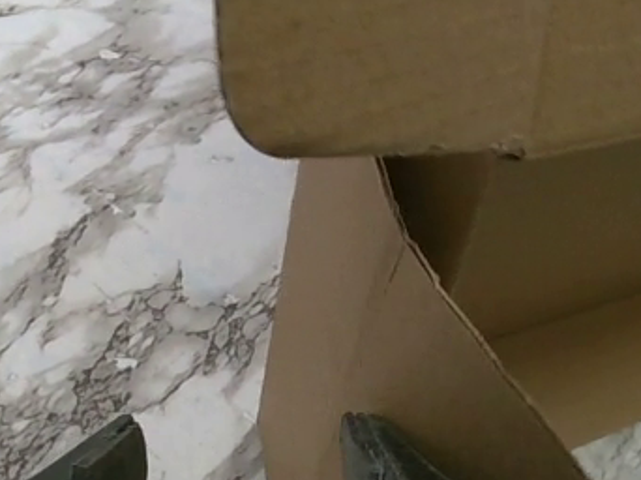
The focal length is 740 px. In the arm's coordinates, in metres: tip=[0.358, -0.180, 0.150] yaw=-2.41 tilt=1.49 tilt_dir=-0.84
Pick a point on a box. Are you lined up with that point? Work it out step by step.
Box: pixel (591, 90)
Going straight down, the gripper lands at: (243, 431)
Offset right in the image ~ 0.045 m
Offset up in the image ~ 0.014 m
Image right, in the arm's axes = (cos(yaw), sin(yaw)) = (cos(-2.41), sin(-2.41)) = (-0.744, -0.668)
Image up, in the arm's axes = (-sin(yaw), cos(yaw)) = (0.668, -0.744)
Move = offset right * image right + offset up * image up = 0.045 * (-0.744, -0.668) + 0.014 * (0.668, -0.744) = (-0.024, -0.040) m
Target = tip + move = (0.358, -0.180) + (-0.024, -0.040) = (0.334, -0.220) m
Distance to move = sqrt((-0.024)**2 + (-0.040)**2) = 0.047 m
Lined up (within 0.02 m)? 0.047 >= 0.02, so no
